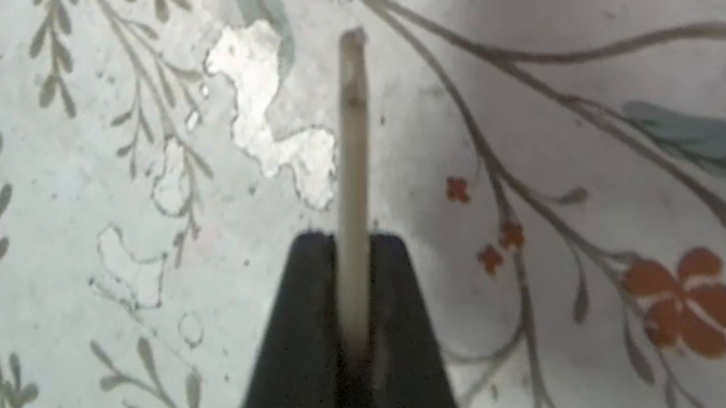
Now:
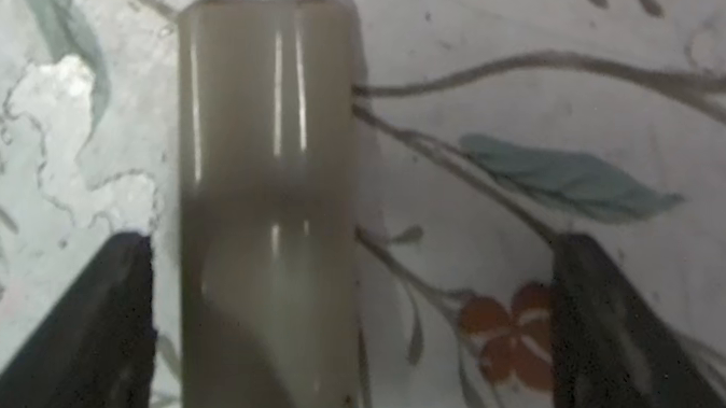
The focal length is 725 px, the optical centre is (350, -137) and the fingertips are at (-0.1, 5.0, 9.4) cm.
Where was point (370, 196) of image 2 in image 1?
[534, 157]
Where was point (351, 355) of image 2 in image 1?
[517, 311]
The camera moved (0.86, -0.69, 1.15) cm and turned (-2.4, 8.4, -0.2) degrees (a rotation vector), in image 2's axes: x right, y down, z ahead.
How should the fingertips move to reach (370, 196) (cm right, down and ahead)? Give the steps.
Same point in image 1: (534, 157)
Lens distortion: small
Without the rotation = (534, 157) rotated by (2.4, -8.4, 0.2) degrees = (421, 116)
Shift in y = 116 − 196 = -80 px
Pixels from centre = 116 − (-137) = 253 px
Depth = (focal length × move down − pixels from centre × move ahead) / shift = (725 × (-0.69) − 253 × 1.15) / (-80) = (-500.25 − 290.95) / (-80) = -791.2 / (-80) = 9.9 cm
Right of the camera ≈ 0.3 cm
Down from the camera ≈ 4.3 cm
From the fingertips = (right, down, depth) − fingertips = (0.3, 4.3, 9.9) − (-0.1, 5.0, 9.4) = (0.4, -0.7, 0.5) cm
Between the fingers? maybe
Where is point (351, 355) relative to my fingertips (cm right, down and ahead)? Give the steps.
Same point in image 1: (517, 311)
Lens distortion: small
Without the rotation = (517, 311) rotated by (2.4, -8.4, 0.2) degrees = (404, 261)
Shift in y = 261 − 355 = -94 px
Pixels from centre = 261 − (-137) = 398 px
Depth = (focal length × move down − pixels from centre × move ahead) / shift = (725 × (-0.69) − 398 × 1.15) / (-94) = (-500.25 − 457.7) / (-94) = -957.95 / (-94) = 10.2 cm
Right of the camera ≈ 0.0 cm
Down from the camera ≈ 6.5 cm
From the fingertips = (right, down, depth) − fingertips = (0.0, 6.5, 10.2) − (-0.1, 5.0, 9.4) = (0.1, 1.5, 0.8) cm
Between the fingers? maybe
